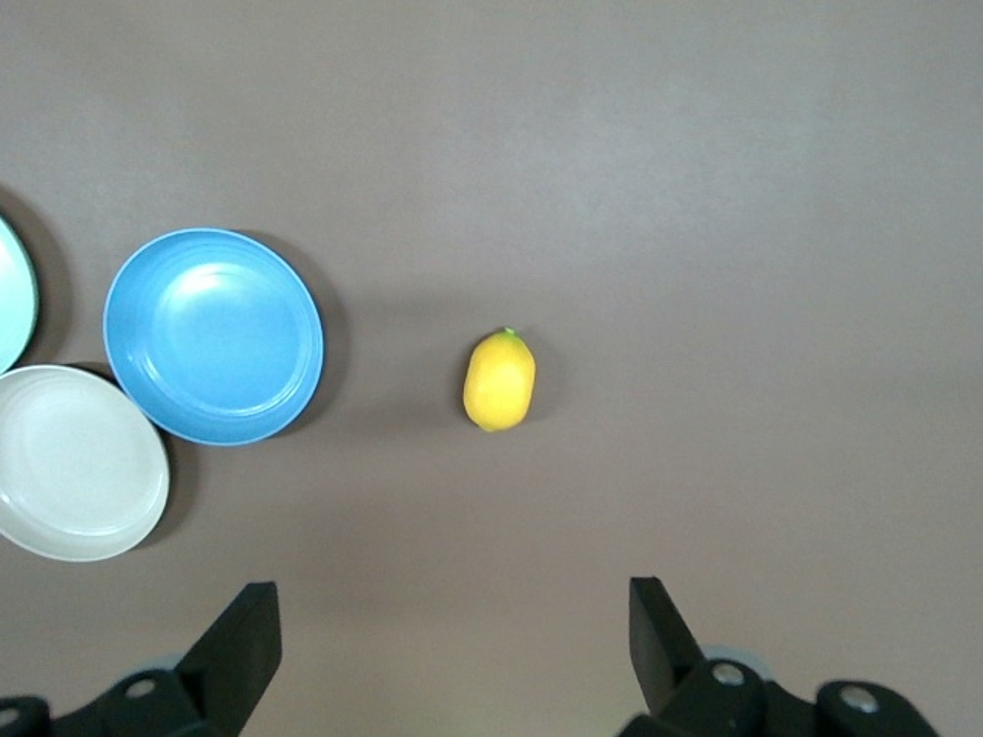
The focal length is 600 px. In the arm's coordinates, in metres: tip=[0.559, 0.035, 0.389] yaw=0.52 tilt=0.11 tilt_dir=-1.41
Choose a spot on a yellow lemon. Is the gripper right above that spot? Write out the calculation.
Yellow lemon: at (499, 380)
Where the gripper would land: (493, 356)
Gap right in the picture ≈ 0.006 m
Gap up in the picture ≈ -0.018 m
Picture right, in the arm's axes = (cos(yaw), sin(yaw)) = (cos(0.52), sin(0.52)) = (0.868, 0.497)
Picture up, in the arm's axes = (-sin(yaw), cos(yaw)) = (-0.497, 0.868)
Move = gap right × picture right + gap up × picture up = 0.006 × (0.868, 0.497) + (-0.018) × (-0.497, 0.868) = (0.014, -0.013) m
Target = tip + move = (0.559, 0.035) + (0.014, -0.013) = (0.573, 0.022) m
Distance to move = √(0.014² + (-0.013)²) = 0.019 m
Lined up (within 0.02 m)? 0.019 < 0.02, so yes
